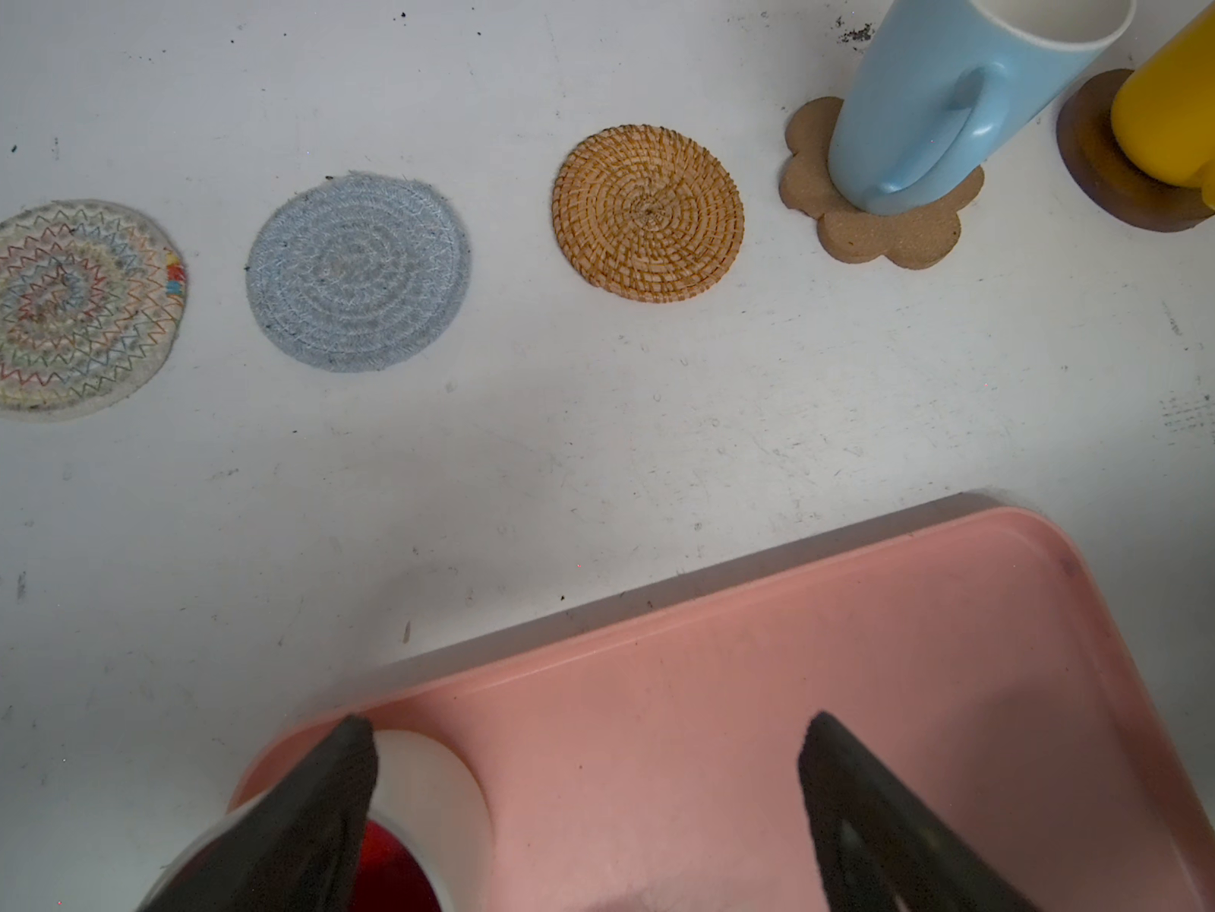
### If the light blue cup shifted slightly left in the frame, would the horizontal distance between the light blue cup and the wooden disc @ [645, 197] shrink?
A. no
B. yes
B. yes

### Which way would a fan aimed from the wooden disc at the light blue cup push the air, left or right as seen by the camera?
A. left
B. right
B. right

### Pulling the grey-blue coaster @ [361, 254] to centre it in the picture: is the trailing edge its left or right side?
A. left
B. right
A. left

